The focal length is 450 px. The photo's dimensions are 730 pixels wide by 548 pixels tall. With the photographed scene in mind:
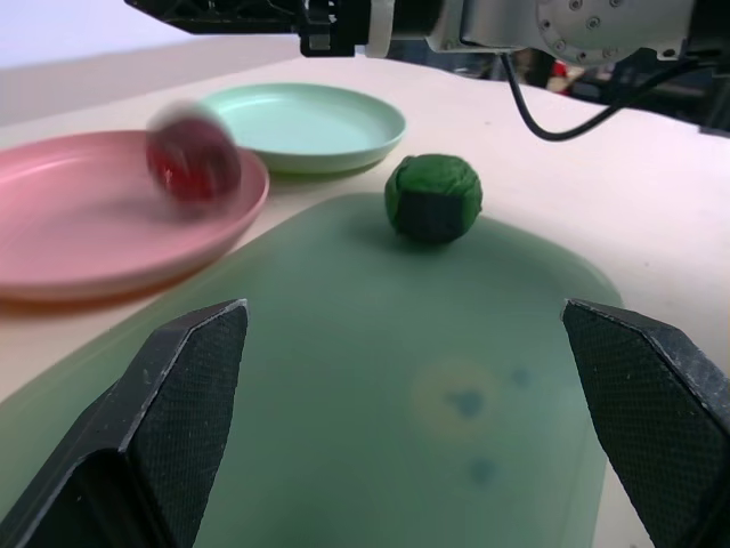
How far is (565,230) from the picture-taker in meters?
0.323

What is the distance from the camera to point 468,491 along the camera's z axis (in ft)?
0.527

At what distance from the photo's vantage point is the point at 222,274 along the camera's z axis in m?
0.250

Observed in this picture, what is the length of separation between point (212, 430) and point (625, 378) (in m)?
0.073

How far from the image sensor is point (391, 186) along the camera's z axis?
0.265 m

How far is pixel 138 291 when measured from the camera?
234 millimetres

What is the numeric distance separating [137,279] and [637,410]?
8.25 inches

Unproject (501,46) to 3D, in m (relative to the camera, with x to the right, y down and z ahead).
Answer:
(0.068, -0.117, 0.226)

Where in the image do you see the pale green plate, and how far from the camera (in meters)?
(305, 122), 0.448 meters

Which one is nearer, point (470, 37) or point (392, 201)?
point (470, 37)

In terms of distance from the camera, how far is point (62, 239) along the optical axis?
0.854ft

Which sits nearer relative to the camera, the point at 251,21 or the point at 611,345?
the point at 611,345

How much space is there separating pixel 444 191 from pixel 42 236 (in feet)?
0.769

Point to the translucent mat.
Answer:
[378,387]

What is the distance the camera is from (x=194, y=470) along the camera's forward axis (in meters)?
0.072

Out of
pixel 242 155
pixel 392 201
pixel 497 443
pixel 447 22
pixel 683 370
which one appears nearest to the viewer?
pixel 683 370

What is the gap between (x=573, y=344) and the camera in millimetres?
99

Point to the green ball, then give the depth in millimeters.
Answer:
(434,198), 256 millimeters

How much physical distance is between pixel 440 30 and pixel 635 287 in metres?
0.188

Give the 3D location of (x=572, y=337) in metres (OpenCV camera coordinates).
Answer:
(0.046, 0.014, 0.100)
